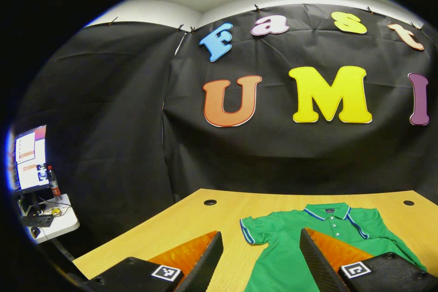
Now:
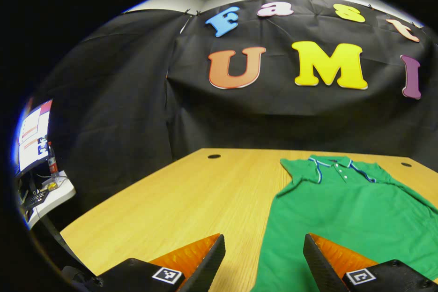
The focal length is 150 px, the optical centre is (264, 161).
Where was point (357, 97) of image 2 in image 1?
[360, 132]
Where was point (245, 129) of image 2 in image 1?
[242, 170]
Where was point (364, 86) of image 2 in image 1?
[369, 119]
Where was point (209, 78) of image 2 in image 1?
[204, 114]
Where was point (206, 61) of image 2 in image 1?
[201, 92]
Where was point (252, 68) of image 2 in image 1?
[247, 103]
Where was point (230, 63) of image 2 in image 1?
[225, 95]
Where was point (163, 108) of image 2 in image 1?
[162, 143]
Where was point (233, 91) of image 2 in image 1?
[229, 130]
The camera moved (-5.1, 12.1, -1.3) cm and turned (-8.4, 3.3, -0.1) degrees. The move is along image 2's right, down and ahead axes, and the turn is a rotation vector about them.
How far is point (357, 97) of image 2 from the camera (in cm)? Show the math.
Match in image 1: (360, 132)
Lens distortion: too large to triangulate
Estimated depth: about 52.7 cm
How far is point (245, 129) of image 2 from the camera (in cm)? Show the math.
Match in image 1: (242, 170)
Lens distortion: too large to triangulate
Estimated depth: about 69.8 cm
